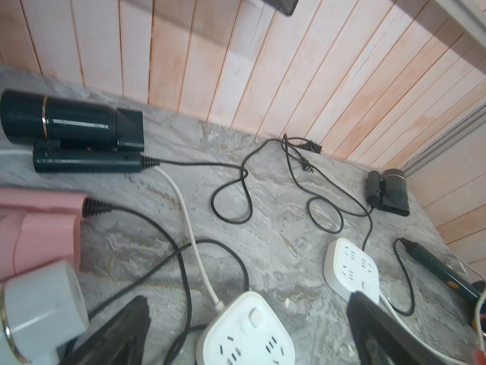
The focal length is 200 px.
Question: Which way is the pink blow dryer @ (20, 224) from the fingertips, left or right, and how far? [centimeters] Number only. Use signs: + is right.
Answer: -21.2

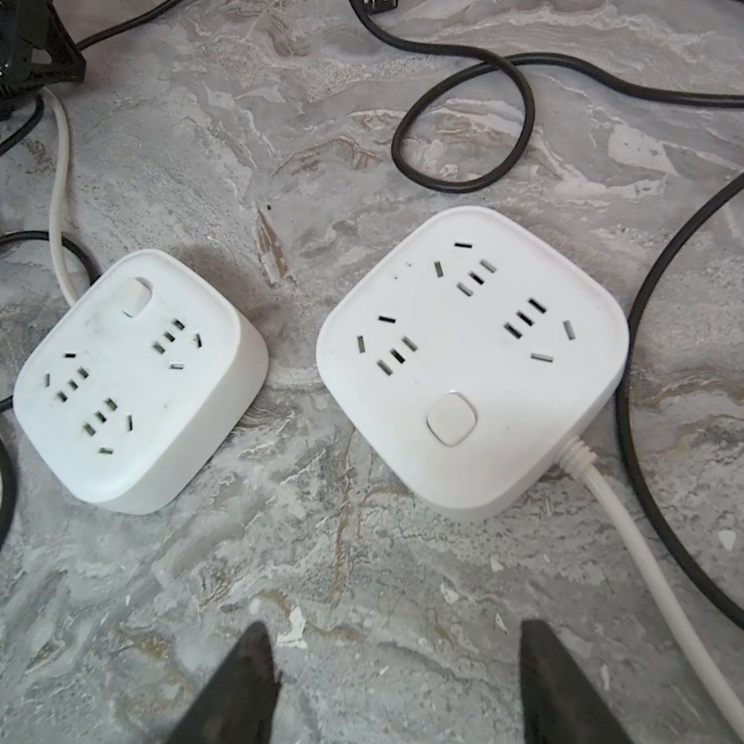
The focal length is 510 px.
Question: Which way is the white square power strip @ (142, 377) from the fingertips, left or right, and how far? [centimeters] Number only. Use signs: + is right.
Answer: -11.3

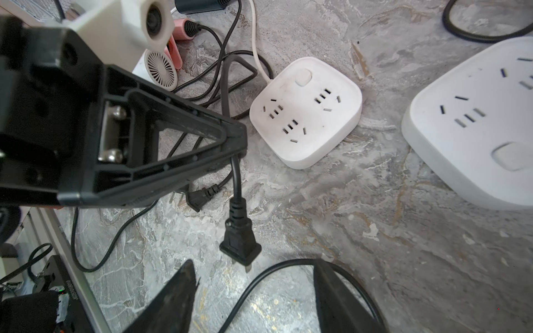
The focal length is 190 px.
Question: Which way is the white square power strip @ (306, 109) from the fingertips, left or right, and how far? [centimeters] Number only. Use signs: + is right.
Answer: +5.0

